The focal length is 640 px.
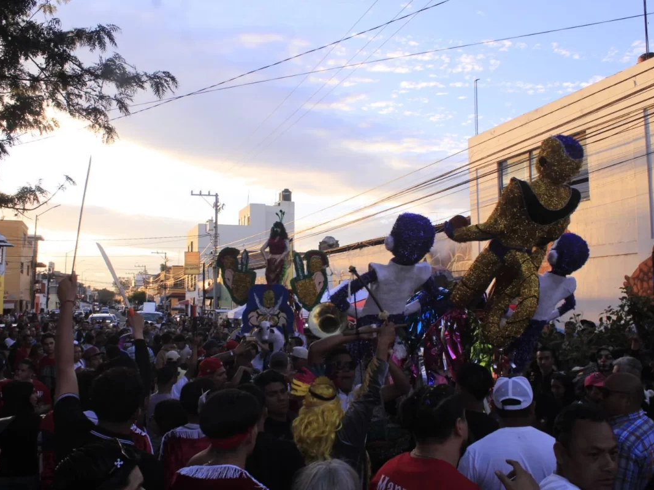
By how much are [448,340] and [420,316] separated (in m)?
0.92

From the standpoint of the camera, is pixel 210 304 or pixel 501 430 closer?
pixel 501 430

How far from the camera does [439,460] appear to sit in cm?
276

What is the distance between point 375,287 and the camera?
7.83 m

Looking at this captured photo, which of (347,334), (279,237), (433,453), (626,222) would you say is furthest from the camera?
(626,222)

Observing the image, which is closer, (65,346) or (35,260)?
(65,346)

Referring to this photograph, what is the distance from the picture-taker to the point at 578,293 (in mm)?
17037

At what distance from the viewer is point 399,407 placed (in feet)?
10.0

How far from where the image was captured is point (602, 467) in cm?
266

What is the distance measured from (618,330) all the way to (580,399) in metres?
4.90

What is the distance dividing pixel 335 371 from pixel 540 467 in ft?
6.30

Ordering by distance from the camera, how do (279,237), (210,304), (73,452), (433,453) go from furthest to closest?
(210,304), (279,237), (433,453), (73,452)

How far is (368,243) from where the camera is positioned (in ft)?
91.1

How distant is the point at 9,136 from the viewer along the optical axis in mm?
8190

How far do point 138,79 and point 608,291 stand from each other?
12.8 metres

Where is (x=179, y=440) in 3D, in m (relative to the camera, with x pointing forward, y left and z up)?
(3.70, 0.86, -1.14)

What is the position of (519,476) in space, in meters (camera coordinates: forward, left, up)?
(2.48, -0.74, -0.89)

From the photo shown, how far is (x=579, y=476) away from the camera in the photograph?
265 centimetres

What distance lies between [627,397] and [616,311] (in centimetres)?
743

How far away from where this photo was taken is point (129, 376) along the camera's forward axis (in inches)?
119

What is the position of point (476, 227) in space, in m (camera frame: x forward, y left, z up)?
(7.97, -1.86, 0.22)

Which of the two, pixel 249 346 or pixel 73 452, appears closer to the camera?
pixel 73 452

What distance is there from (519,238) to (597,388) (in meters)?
2.93
